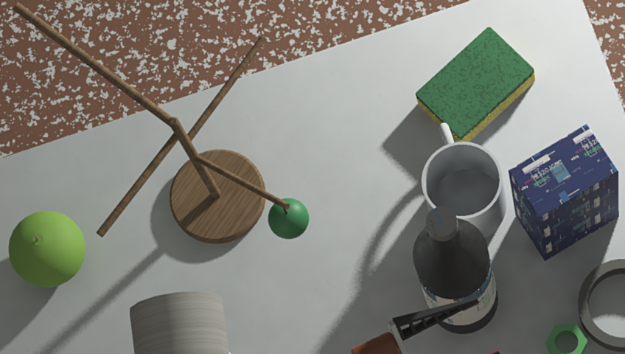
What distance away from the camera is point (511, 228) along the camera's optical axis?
2.419 meters

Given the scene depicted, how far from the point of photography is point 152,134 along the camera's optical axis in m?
2.508

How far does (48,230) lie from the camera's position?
2408 millimetres

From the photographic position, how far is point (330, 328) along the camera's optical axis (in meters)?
2.412

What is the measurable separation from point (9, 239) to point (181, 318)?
440mm

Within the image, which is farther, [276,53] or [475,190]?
[276,53]

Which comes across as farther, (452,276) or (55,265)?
(55,265)

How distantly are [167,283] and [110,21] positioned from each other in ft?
3.833

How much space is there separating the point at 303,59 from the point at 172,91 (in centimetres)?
101.0

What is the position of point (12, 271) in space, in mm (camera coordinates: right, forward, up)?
(-335, 2480, -106)

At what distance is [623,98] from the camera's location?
3395 millimetres

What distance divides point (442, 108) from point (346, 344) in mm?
278

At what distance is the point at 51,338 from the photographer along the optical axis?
96.48 inches

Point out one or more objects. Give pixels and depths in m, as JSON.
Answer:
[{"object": "sponge", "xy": [476, 85], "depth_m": 2.437}, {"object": "mug", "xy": [466, 183], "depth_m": 2.437}]

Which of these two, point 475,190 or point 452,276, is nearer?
point 452,276

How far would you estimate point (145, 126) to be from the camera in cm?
251.2

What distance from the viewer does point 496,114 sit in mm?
2451

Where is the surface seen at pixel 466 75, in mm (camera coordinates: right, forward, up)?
(169, 2442, 112)
